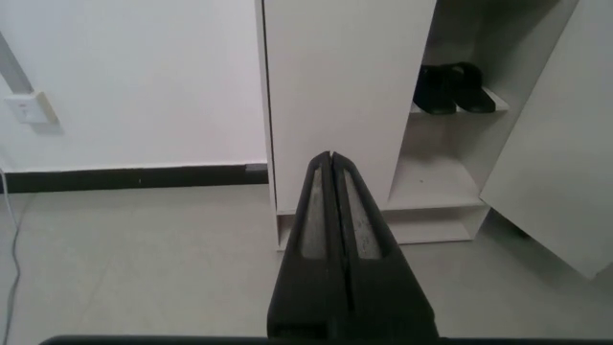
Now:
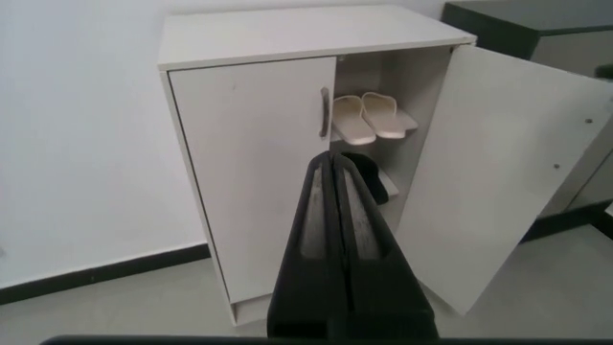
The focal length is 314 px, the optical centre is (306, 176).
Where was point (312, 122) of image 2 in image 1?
out of view
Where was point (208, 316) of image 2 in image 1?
[252, 238]
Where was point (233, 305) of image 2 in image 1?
[279, 218]
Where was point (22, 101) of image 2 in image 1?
out of view
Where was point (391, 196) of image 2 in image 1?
[501, 111]
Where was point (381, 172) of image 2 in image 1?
[488, 86]
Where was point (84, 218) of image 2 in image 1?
[141, 103]
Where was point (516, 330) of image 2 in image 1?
out of view
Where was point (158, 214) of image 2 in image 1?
[215, 114]
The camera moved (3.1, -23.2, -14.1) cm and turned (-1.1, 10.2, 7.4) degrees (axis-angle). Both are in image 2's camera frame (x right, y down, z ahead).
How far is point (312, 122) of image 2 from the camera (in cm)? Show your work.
Match in image 1: out of view, so can't triangulate
Depth by eye ~ 50.3 cm
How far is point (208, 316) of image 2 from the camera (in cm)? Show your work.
Match in image 1: (252, 238)
Lens distortion: small
Corrected for the turn = (252, 238) rotated by (1.1, -10.2, -7.4) degrees = (201, 245)
Parallax in y = 245 - 316 = -71 px
Pixels from centre = 245 - 176 = 69 px
Depth = (focal length * move down - pixels from centre * move ahead) / parallax = (314 * (-23.2) - 69 * (-14.1)) / (-71) = (-7284.8 - (-972.9)) / (-71) = -6311.9 / (-71) = 88.9 cm
